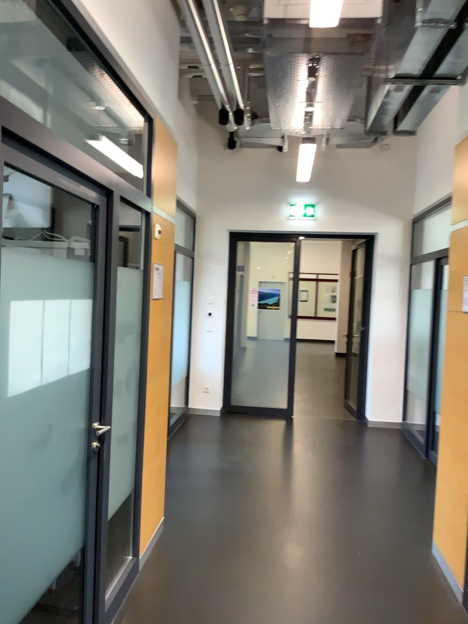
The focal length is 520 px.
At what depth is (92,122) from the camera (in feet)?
11.0

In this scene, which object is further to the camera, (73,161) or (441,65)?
(441,65)

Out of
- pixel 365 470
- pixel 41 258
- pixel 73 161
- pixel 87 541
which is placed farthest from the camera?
pixel 365 470

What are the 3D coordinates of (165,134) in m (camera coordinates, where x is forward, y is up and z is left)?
(3.14, 1.03, 0.41)

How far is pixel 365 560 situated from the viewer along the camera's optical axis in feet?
10.5

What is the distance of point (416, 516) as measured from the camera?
151 inches

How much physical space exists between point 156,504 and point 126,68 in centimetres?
242

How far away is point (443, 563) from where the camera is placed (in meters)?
3.11

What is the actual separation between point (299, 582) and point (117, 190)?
7.71ft

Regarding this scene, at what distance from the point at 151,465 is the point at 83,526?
2.75 feet

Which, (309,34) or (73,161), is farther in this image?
(309,34)

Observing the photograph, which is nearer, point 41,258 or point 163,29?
point 41,258

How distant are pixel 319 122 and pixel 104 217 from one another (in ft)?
10.5

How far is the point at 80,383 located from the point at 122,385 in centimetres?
57

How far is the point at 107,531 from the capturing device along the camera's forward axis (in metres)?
2.66

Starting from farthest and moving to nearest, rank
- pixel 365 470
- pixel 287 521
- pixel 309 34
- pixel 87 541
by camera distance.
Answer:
1. pixel 365 470
2. pixel 287 521
3. pixel 309 34
4. pixel 87 541

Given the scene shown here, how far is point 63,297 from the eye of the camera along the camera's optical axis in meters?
1.91

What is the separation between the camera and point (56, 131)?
3.27 meters

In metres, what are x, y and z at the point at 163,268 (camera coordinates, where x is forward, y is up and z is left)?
(3.14, 0.22, 0.42)

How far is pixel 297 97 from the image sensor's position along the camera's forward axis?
4.14 meters

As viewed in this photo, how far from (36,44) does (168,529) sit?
3.32 metres

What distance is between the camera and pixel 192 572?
117 inches

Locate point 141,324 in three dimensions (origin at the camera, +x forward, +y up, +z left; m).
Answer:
(2.83, -0.10, 0.50)
